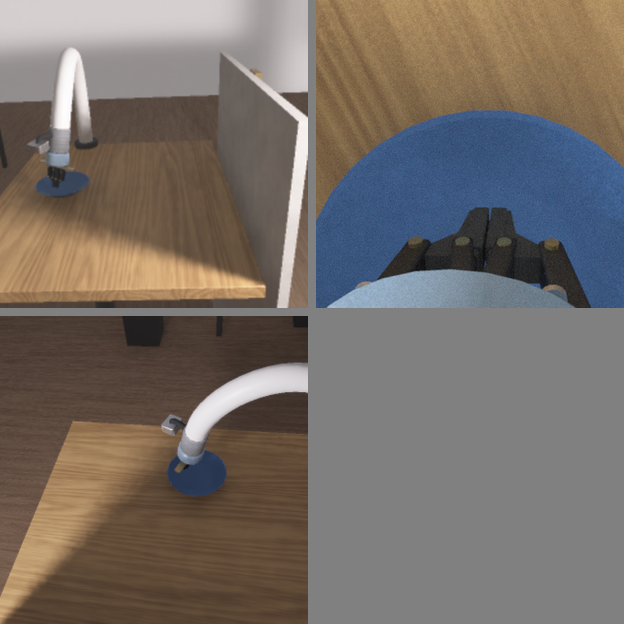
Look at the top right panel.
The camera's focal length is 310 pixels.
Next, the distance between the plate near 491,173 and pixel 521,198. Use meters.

0.020

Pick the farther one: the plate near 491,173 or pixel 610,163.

plate near 491,173

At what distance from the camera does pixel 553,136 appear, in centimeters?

12.5

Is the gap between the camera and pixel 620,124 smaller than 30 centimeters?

yep

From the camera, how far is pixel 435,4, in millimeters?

148

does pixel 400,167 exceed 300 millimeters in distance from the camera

nope

